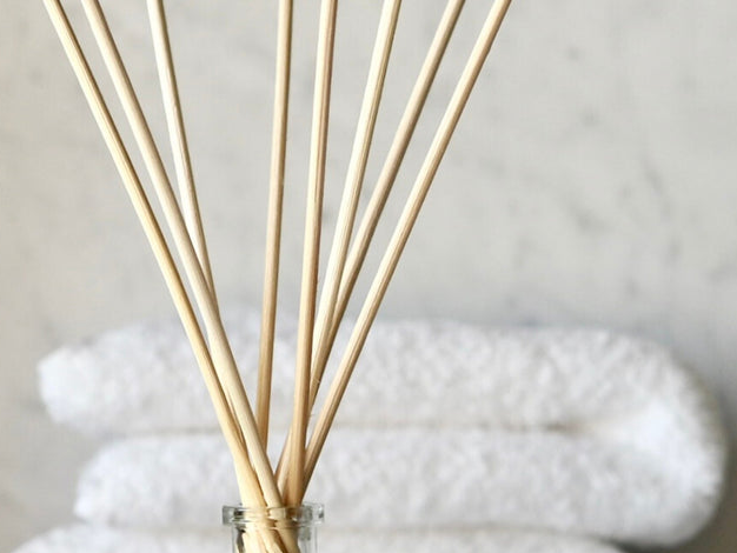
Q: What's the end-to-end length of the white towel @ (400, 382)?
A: ~22.4cm.
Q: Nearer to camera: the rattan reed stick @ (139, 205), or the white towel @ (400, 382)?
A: The rattan reed stick.
